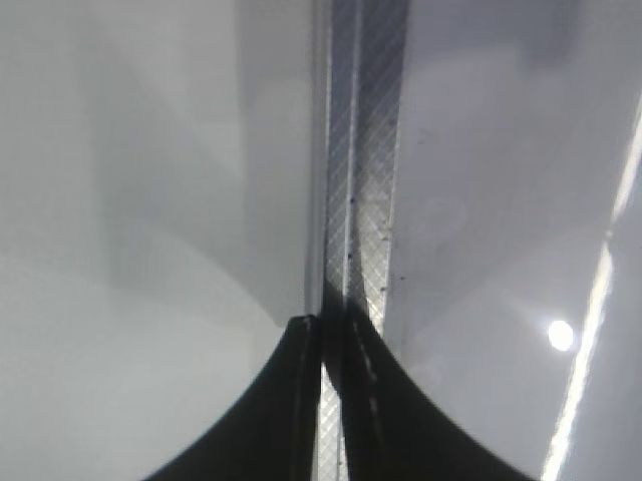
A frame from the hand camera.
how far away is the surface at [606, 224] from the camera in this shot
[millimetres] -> It's roughly 134 millimetres from the lens.
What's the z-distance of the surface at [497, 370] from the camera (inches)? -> About 6 inches from the camera.
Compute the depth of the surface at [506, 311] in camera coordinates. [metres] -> About 0.14 metres.
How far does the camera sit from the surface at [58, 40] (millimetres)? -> About 103 millimetres from the camera.
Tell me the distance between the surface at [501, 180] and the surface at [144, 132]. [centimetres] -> About 9 centimetres, straight-line.
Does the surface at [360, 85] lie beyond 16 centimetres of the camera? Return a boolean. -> False
